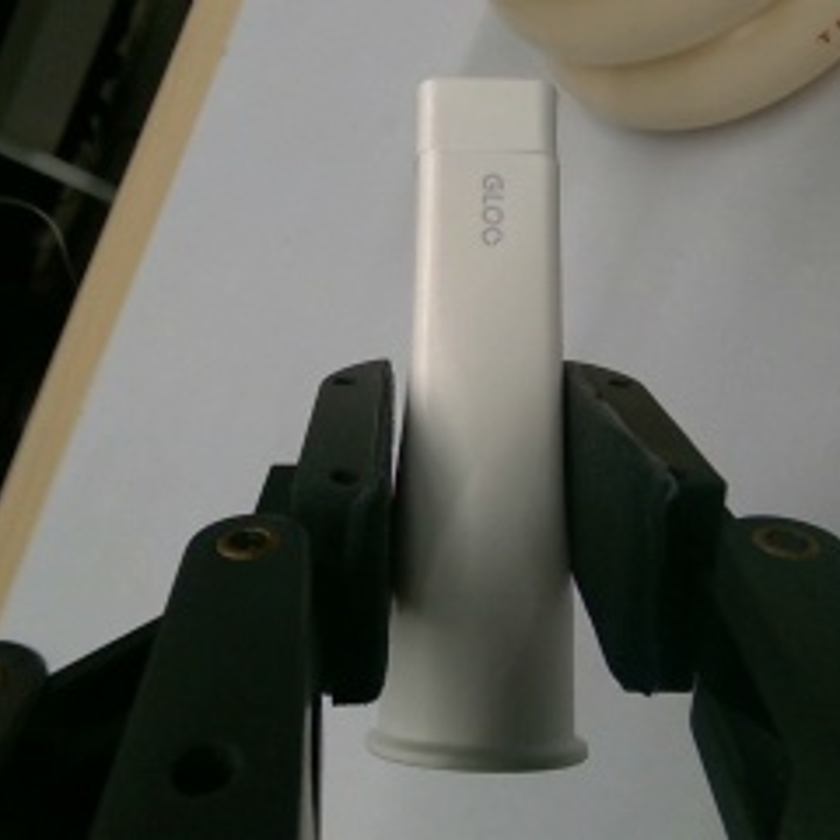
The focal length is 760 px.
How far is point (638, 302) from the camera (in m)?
0.21
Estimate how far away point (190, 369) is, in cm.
34.2
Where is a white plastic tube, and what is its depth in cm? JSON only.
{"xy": [474, 701], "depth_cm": 8.2}
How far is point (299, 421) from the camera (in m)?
0.29
